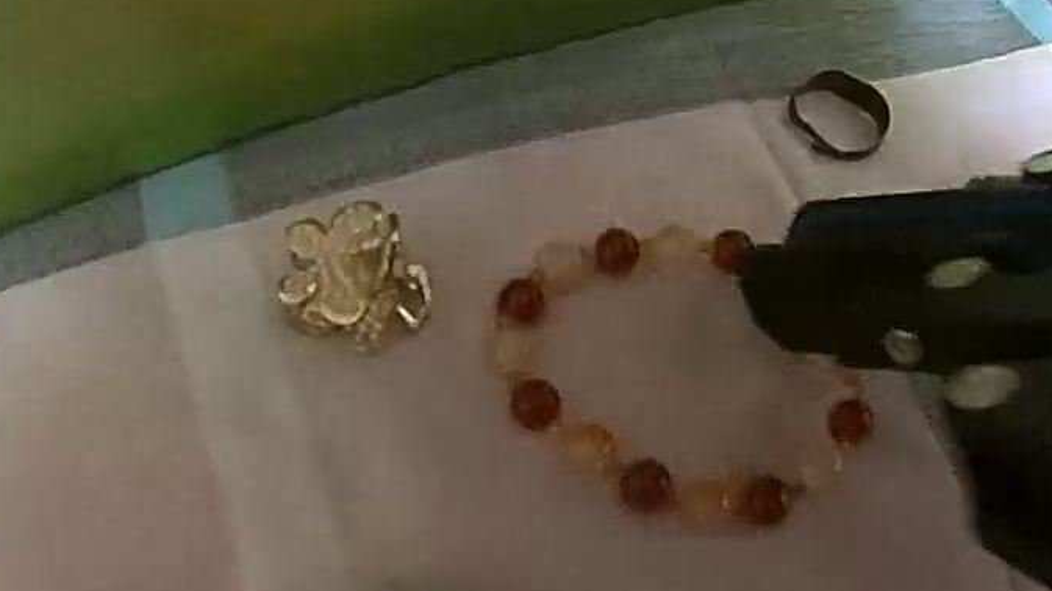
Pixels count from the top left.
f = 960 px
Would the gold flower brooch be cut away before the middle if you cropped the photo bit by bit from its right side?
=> no
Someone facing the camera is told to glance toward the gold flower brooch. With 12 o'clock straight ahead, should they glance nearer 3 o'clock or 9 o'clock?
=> 3 o'clock
